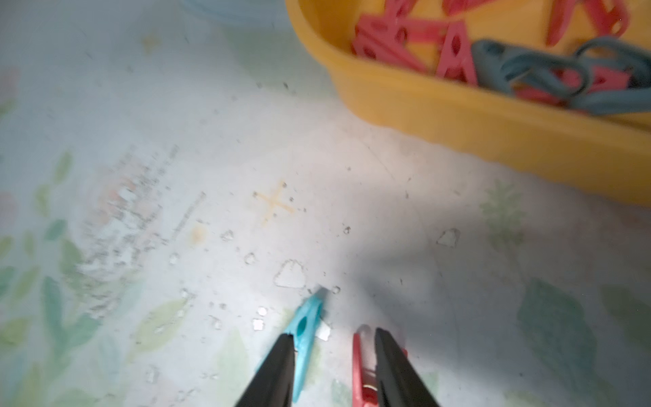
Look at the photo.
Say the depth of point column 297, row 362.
13.5 centimetres
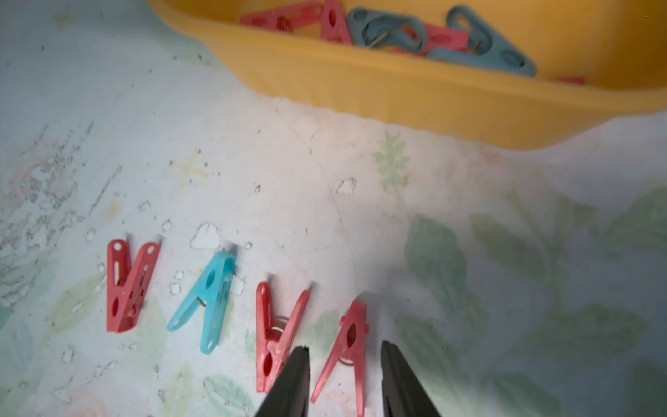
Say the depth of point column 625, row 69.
12.8 centimetres
